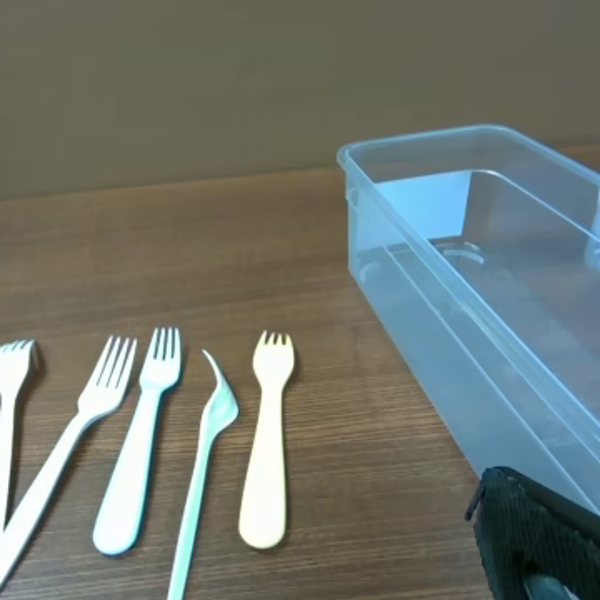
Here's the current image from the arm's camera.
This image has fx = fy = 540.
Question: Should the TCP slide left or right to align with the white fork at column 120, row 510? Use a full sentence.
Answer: Measured against the claw, the white fork at column 120, row 510 lies left.

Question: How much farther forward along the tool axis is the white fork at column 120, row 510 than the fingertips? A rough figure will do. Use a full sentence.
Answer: Along the gripper's pointing direction, the white fork at column 120, row 510 lies ahead of the fingertips by 13cm.

